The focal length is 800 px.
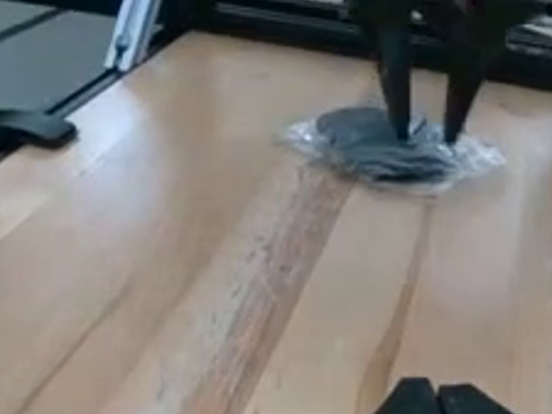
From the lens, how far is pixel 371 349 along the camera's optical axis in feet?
1.04

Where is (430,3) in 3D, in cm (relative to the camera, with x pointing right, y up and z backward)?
(7.4, 9.6, -38.6)

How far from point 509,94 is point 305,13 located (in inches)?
7.00

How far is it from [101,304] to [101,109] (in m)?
0.21

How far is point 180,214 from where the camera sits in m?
0.41

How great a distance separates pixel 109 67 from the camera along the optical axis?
57.6 centimetres

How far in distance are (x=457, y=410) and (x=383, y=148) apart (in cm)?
38.7

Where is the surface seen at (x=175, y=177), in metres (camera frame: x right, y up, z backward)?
(-0.052, 0.015, -0.440)

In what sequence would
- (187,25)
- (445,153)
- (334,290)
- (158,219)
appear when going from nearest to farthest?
(334,290)
(158,219)
(445,153)
(187,25)

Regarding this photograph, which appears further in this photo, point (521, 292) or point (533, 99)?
point (533, 99)

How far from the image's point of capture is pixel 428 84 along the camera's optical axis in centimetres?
56.1

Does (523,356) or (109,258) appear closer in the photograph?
(523,356)

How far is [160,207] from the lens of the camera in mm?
412

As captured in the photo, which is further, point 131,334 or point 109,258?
point 109,258

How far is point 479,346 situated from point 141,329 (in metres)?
0.14

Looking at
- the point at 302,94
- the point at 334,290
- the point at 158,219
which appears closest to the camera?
the point at 334,290

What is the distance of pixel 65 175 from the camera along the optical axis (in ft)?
1.43

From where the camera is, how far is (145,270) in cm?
36.1

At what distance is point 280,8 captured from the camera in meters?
0.67

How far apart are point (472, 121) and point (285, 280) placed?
9.34 inches

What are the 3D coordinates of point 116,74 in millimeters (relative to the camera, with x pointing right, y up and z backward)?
(-107, 89, -573)

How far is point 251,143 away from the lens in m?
0.48

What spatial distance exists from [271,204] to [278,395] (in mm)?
147
